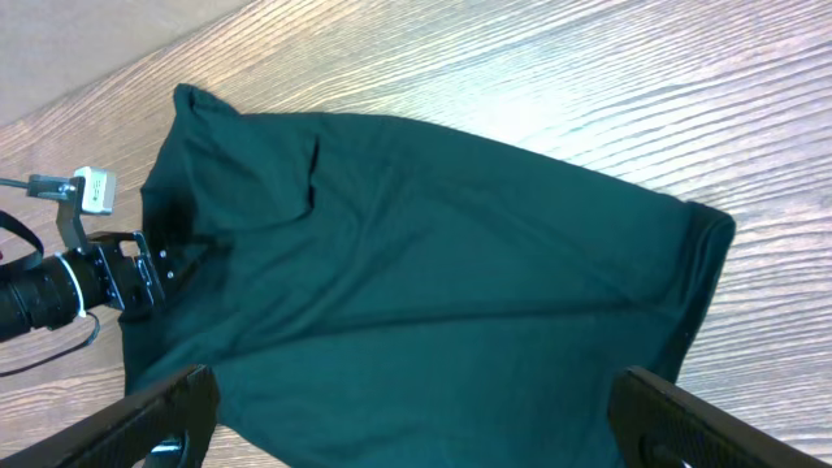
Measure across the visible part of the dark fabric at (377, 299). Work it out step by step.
Physical size ≈ 47.6 cm
Edge pixels: (187, 251), (676, 374)
Size in pixels = √((676 - 187)² + (374 - 251)²) = 504 px
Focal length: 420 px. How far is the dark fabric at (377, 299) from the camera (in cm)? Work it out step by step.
Distance = focal length × physical size / size in pixels = 420 × 47.6 / 504 = 39.7 cm
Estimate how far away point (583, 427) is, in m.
0.36
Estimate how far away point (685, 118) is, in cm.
34.9
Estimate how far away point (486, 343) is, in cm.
38.7
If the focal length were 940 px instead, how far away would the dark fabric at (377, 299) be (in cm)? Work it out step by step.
Distance = focal length × physical size / size in pixels = 940 × 47.6 / 504 = 88.8 cm
